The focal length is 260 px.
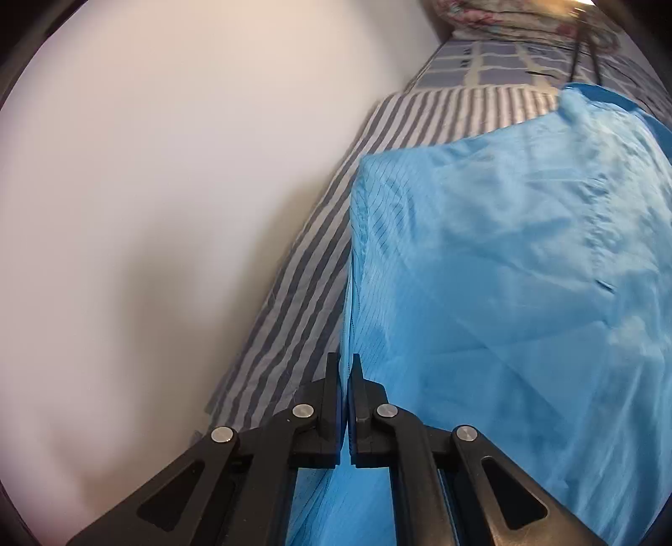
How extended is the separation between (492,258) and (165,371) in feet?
1.250

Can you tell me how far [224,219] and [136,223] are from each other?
11.4cm

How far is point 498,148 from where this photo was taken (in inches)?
8.31

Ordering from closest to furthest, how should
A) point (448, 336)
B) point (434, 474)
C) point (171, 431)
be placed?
point (434, 474), point (448, 336), point (171, 431)

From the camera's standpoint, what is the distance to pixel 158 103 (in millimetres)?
181

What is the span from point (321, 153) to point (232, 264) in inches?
8.97

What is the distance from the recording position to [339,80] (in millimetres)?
363

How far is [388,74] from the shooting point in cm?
45.3

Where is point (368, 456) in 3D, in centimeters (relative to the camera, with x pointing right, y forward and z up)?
(0.9, 6.4, -4.9)

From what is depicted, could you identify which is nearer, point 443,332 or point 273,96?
point 443,332

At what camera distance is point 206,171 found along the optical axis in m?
0.259

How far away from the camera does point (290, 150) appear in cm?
33.8

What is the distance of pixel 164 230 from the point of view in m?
0.240

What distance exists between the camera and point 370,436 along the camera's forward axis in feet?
0.230

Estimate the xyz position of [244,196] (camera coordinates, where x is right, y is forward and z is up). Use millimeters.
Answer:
(-119, 307, 119)

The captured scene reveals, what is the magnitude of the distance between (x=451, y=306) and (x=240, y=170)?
28.8cm

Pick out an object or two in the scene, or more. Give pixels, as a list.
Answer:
- sheet (293, 328)

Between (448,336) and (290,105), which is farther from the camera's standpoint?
(290,105)
